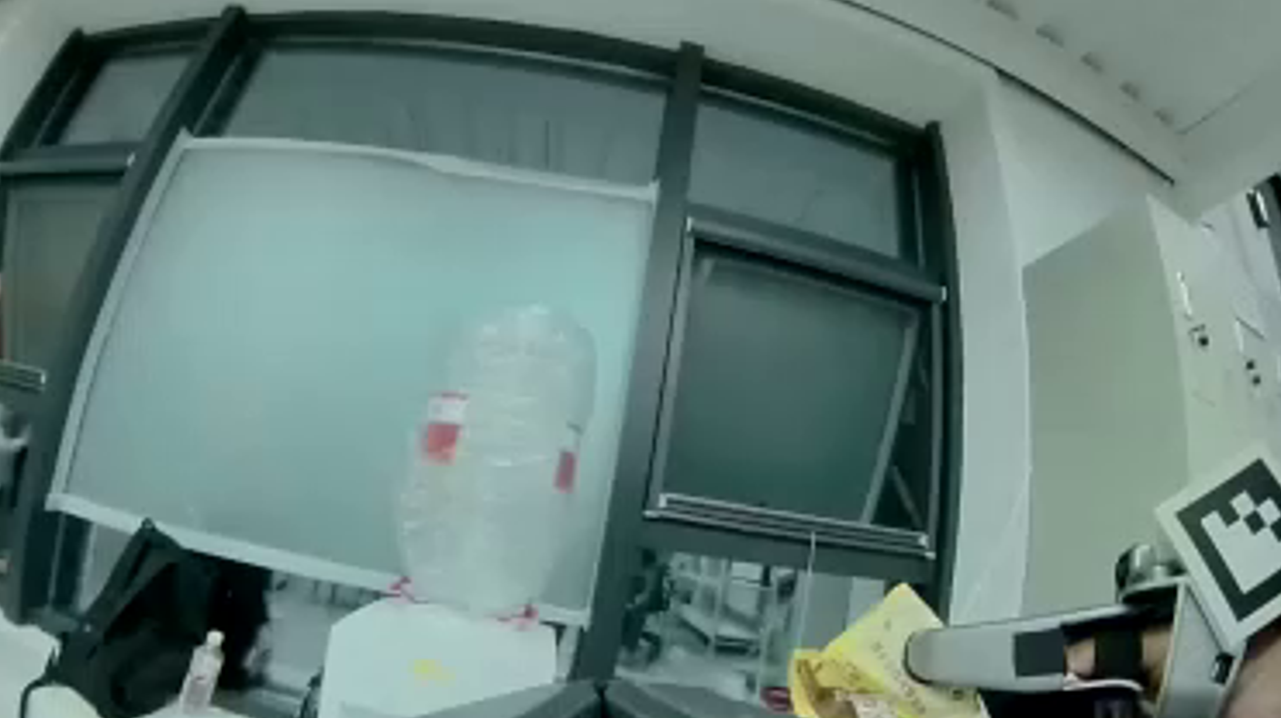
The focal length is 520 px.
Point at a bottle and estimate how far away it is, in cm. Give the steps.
Pixel: (481, 516)
Endpoints: (457, 605), (542, 310)
Size in the image = √((542 - 457)² + (605 - 310)²) = 307 px
Real size ≈ 46.1 cm
Distance = focal length · real size / size in the image = 520 · 46.1 / 307 = 78.1 cm
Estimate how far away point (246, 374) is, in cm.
138.5
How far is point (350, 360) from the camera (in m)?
1.423
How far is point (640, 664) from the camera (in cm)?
145.9
